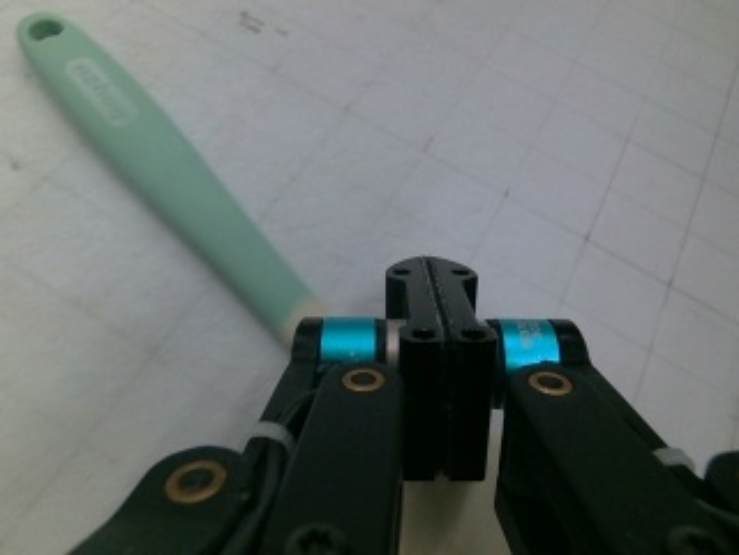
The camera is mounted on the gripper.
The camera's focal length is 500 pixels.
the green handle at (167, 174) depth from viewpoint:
0.12 m
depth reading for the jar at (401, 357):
not in view
